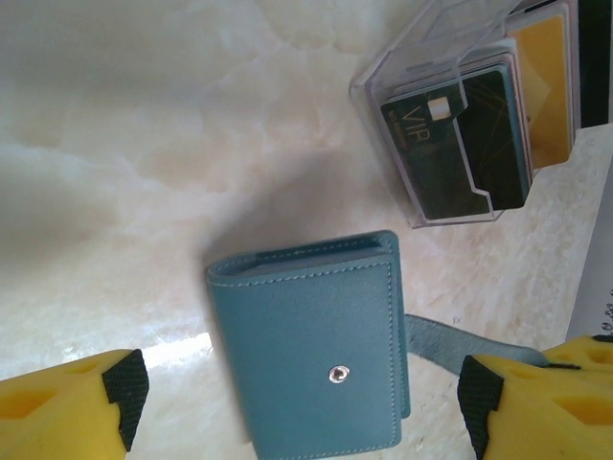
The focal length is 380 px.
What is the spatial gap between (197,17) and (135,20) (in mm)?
22

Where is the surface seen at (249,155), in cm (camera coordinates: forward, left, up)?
(15.3, 2.1, 3.2)

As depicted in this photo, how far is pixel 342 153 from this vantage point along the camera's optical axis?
0.188 meters

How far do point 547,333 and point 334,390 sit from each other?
0.521m

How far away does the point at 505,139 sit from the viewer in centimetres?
17.9

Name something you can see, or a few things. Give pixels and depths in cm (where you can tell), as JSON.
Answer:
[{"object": "clear tray", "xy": [426, 43]}, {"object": "table", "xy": [144, 144], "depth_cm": 12.6}, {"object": "dark card", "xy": [450, 144], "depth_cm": 18.7}, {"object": "orange-yellow card", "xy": [546, 91], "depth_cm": 18.6}, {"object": "card holder", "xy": [311, 355], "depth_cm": 15.3}]

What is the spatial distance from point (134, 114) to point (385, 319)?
11.7 centimetres

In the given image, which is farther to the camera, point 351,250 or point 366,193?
point 366,193

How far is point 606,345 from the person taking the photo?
0.484 ft

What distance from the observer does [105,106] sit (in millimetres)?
116

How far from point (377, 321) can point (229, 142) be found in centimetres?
9.1

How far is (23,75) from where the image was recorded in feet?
0.332

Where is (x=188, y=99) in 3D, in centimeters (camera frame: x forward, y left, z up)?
(13.2, 3.9, 4.7)

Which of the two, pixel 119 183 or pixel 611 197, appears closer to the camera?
pixel 119 183

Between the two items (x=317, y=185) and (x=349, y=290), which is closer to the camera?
(x=349, y=290)

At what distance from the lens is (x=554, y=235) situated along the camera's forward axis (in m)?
0.461

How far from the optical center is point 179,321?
148 mm

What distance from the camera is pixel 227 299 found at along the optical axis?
142 millimetres
